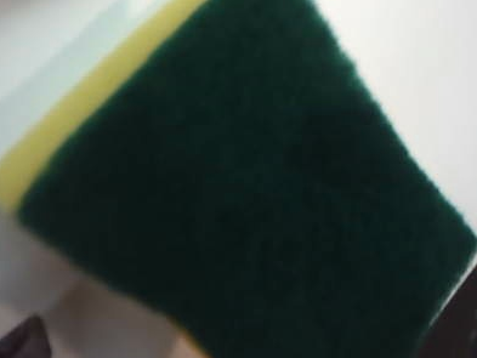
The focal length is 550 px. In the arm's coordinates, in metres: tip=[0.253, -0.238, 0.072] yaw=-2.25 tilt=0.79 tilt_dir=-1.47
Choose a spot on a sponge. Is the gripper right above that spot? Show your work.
Sponge: pixel (243, 212)
Where the gripper would land: (217, 310)
Gap right in the picture ≈ 0.004 m
Gap up in the picture ≈ 0.019 m
Picture right, in the arm's axes = (cos(yaw), sin(yaw)) = (cos(-2.25), sin(-2.25)) = (-0.628, -0.778)
Picture up, in the arm's axes = (-sin(yaw), cos(yaw)) = (0.778, -0.628)
Move = gap right × picture right + gap up × picture up = 0.004 × (-0.628, -0.778) + 0.019 × (0.778, -0.628) = (0.012, -0.015) m
Goal = tip + move = (0.253, -0.238) + (0.012, -0.015) = (0.265, -0.253) m
Length of the move = √(0.012² + (-0.015)²) = 0.019 m
Lined up (within 0.02 m)? 0.019 < 0.02, so yes
